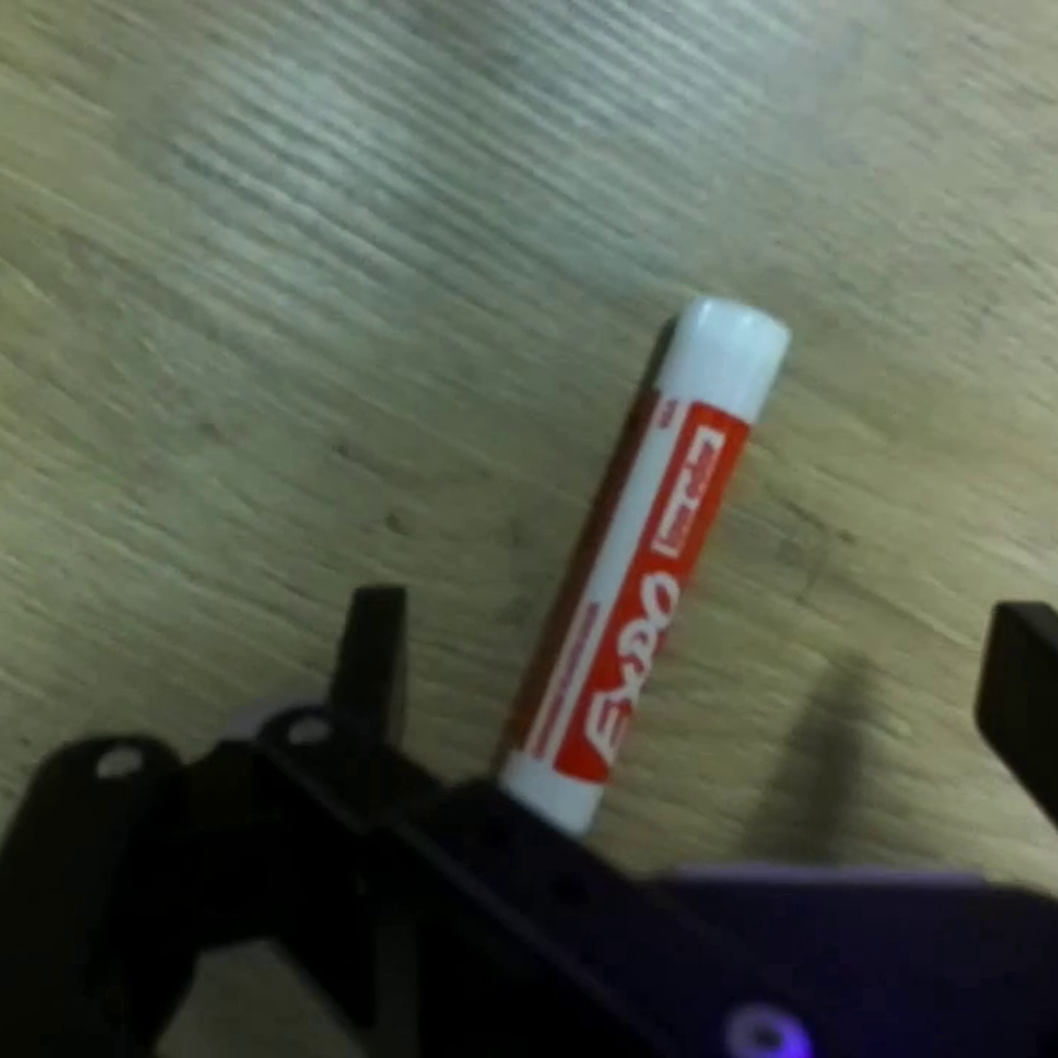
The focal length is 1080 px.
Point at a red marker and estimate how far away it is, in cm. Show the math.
Position in the image: (634, 588)
Opposite edges: (582, 537), (688, 581)
Apparent size = sqrt((688 - 582)^2 + (581 - 537)^2) = 115 px
Real size ≈ 1.9 cm
Distance from the camera = focal length * real size / apparent size = 1080 * 1.9 / 115 = 17.8 cm
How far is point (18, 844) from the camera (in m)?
0.097
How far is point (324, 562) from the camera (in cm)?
18.5
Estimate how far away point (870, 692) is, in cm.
19.5
